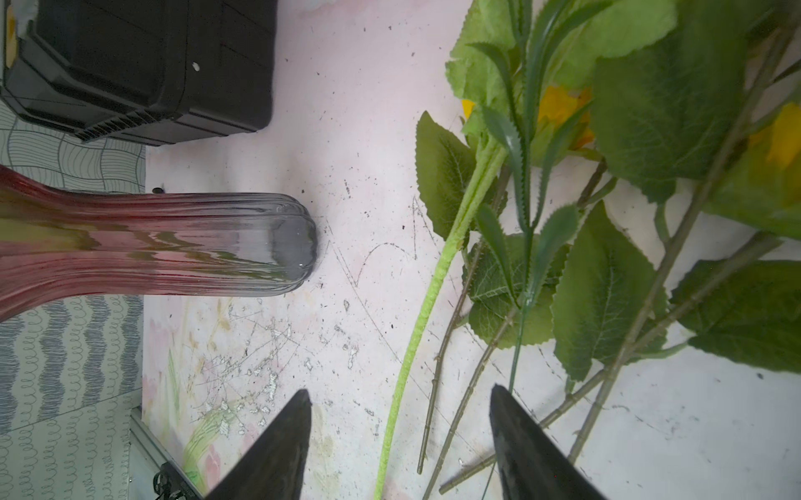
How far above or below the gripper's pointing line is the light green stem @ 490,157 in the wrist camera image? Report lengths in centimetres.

6.1 up

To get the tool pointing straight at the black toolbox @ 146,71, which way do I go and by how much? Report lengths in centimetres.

22.3 left / 10.5 up

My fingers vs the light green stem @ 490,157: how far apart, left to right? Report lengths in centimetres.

4.6 right

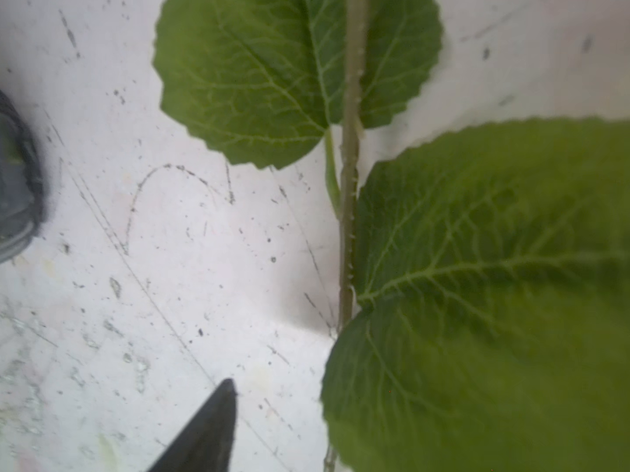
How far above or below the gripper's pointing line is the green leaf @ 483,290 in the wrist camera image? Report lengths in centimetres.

5.5 up

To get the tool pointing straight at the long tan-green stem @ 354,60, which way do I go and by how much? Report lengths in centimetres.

0.6 right / 9.0 up

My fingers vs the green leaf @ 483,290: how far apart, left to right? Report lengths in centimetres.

2.7 right

